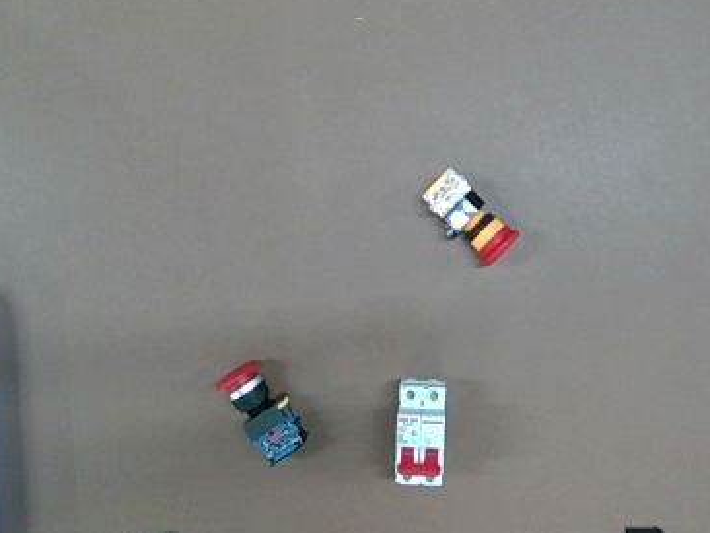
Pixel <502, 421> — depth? 23.8 inches
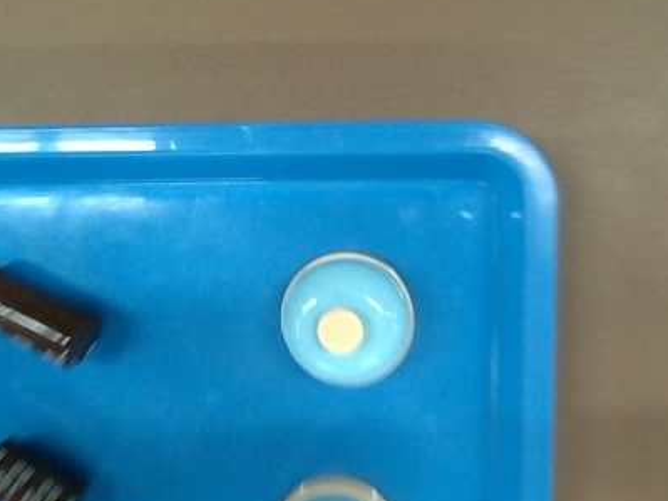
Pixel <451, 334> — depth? 12.6 inches
